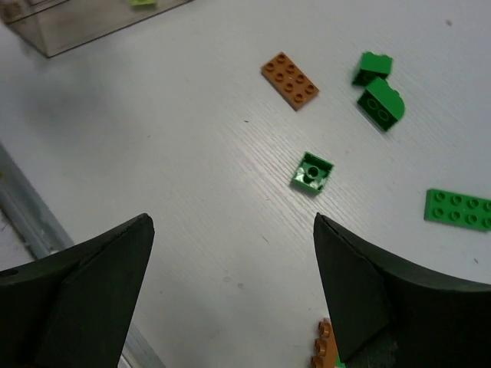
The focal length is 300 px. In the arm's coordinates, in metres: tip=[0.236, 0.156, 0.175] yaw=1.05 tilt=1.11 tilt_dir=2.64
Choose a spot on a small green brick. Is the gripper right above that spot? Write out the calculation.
Small green brick: at (312, 172)
Where the gripper would land: (246, 239)
Error right in the image ≈ 0.068 m
Error up in the image ≈ 0.067 m
Image right, in the arm's axes = (cos(yaw), sin(yaw)) = (cos(1.05), sin(1.05)) = (0.498, 0.867)
Image up, in the arm's axes = (-sin(yaw), cos(yaw)) = (-0.867, 0.498)
Move = error right × image right + error up × image up = 0.068 × (0.498, 0.867) + 0.067 × (-0.867, 0.498) = (-0.024, 0.092) m
Goal = tip + move = (0.236, 0.156) + (-0.024, 0.092) = (0.212, 0.248) m
Distance to move = √((-0.024)² + 0.092²) = 0.095 m
Lined up (within 0.02 m)? 0.095 ≥ 0.02, so no
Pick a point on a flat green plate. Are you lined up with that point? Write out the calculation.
Flat green plate: at (459, 209)
Where the gripper would land: (246, 239)
Error right in the image ≈ 0.213 m
Error up in the image ≈ 0.029 m
Image right, in the arm's axes = (cos(yaw), sin(yaw)) = (cos(1.05), sin(1.05)) = (0.498, 0.867)
Image up, in the arm's axes = (-sin(yaw), cos(yaw)) = (-0.867, 0.498)
Move = error right × image right + error up × image up = 0.213 × (0.498, 0.867) + 0.029 × (-0.867, 0.498) = (0.081, 0.199) m
Goal = tip + move = (0.236, 0.156) + (0.081, 0.199) = (0.317, 0.355) m
Distance to move = √(0.081² + 0.199²) = 0.215 m
Lined up (within 0.02 m)? 0.215 ≥ 0.02, so no
